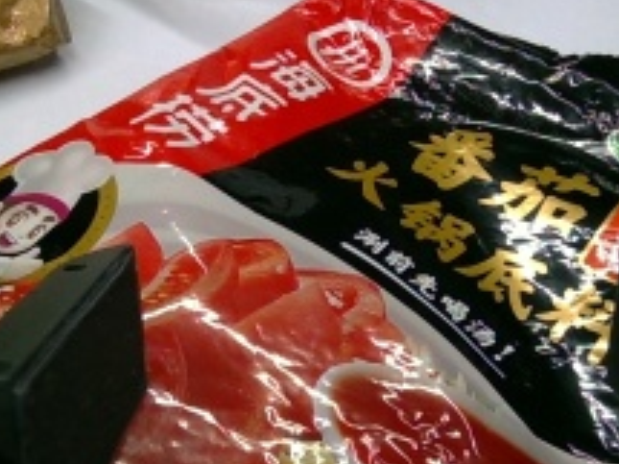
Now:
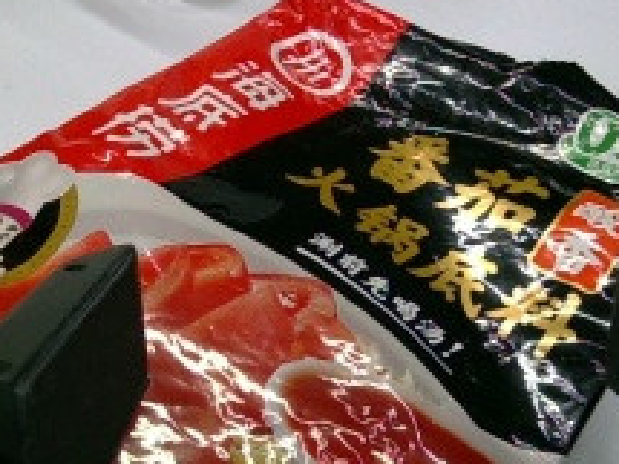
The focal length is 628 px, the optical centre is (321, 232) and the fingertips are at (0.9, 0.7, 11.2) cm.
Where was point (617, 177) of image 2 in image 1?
out of view
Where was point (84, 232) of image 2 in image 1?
[125, 224]
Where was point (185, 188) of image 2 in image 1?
[226, 180]
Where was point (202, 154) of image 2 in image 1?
[243, 145]
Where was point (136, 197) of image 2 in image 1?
[178, 189]
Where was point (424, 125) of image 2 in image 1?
[467, 119]
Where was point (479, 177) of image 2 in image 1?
[526, 173]
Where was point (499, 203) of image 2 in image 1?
[548, 200]
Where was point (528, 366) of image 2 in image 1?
[583, 371]
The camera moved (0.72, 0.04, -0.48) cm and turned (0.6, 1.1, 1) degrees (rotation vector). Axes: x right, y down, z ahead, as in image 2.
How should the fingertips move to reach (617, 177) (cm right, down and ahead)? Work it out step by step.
In image 1: out of view, so can't triangulate
Depth ≈ 16.1 cm
Right of the camera = (x - centre x) × depth / focal length = (617 - 321) × 16.1 / 628 = 7.6 cm
Down from the camera = (y - centre y) × depth / focal length = (177 - 232) × 16.1 / 628 = -1.4 cm
From the fingertips = (right, down, depth) - fingertips = (7.6, -1.4, 16.1) - (0.9, 0.7, 11.2) = (6.7, -2.1, 4.9) cm
Would closing now pinch that exact spot? no
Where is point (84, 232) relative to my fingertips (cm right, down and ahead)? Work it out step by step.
In image 1: (125, 224)
Lens distortion: small
Without the rotation = (125, 224) rotated by (-0.6, -1.1, -1) degrees = (112, 234)
Parallax in x = 112 - 84 = 28 px
Pixels from centre = 112 - 321 = -209 px
Depth = (focal length × move right - pixels from centre × move ahead) / parallax = (628 × 0.72 - (-209) × (-0.48)) / 28 = (452.16 - 100.32) / 28 = 351.84 / 28 = 12.6 cm
Right of the camera = (x - centre x) × depth / focal length = (84 - 321) × 12.6 / 628 = -4.8 cm
Down from the camera = (y - centre y) × depth / focal length = (232 - 232) × 12.6 / 628 = 0.0 cm
From the fingertips = (right, down, depth) - fingertips = (-4.8, 0.0, 12.6) - (0.9, 0.7, 11.2) = (-5.7, -0.7, 1.4) cm
Would closing now pinch that exact spot? no
